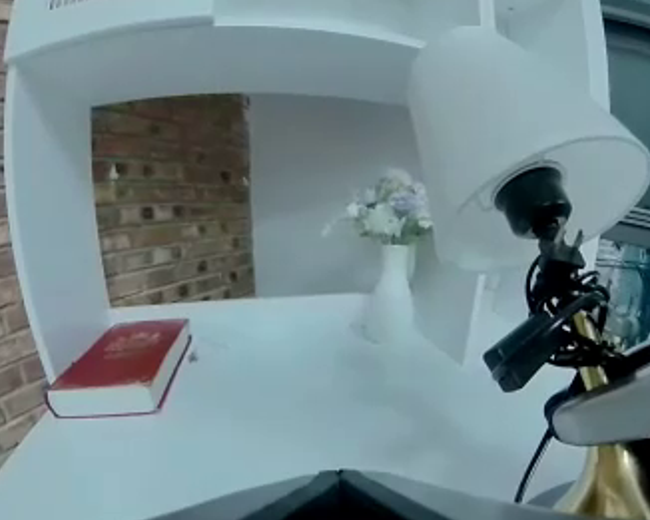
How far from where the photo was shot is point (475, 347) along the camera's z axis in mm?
535

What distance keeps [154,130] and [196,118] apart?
163mm

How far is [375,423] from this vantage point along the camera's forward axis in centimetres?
34.9

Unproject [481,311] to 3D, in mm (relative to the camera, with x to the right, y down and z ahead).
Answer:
(410, 126, 722)

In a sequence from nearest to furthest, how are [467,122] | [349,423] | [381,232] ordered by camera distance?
[467,122], [349,423], [381,232]

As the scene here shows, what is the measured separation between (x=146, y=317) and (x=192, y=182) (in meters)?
0.473

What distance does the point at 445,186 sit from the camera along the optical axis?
0.589 ft

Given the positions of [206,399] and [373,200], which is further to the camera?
[373,200]

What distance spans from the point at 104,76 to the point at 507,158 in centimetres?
58.1

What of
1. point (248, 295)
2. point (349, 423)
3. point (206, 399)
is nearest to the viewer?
point (349, 423)

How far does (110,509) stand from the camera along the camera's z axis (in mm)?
197

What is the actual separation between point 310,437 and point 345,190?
803 millimetres

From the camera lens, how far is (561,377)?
0.435m

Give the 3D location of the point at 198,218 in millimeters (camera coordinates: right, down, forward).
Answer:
(-397, -140, 924)

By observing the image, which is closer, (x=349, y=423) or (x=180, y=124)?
(x=349, y=423)

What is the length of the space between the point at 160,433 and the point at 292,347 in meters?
0.293

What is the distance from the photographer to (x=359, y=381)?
449 mm

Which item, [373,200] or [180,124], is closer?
[373,200]

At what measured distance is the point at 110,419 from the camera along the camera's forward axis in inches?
12.97

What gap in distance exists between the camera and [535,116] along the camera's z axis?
0.130m

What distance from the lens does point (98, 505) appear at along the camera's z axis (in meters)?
0.198

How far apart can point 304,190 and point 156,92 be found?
0.593 m

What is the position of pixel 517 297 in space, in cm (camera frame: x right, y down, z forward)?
(47.4, 7.9, 66.1)
